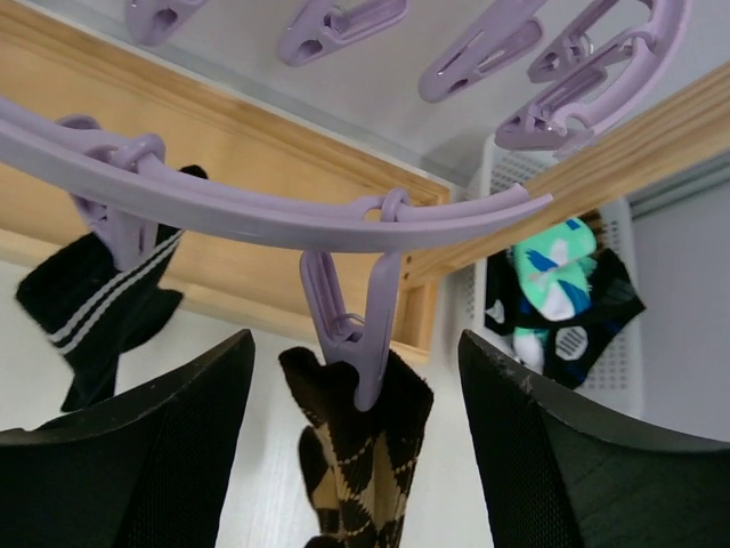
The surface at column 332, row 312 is 36 cm above the table.
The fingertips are 36 cm off the table.
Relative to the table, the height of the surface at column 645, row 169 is 34 cm.
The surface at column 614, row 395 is 8 cm above the table.
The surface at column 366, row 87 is 7 cm above the table.
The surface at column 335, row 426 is 34 cm above the table.
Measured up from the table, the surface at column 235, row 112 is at 5 cm.
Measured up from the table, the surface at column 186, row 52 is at 0 cm.
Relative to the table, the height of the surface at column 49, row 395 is 0 cm.
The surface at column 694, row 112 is 38 cm above the table.
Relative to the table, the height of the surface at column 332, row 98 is 3 cm.
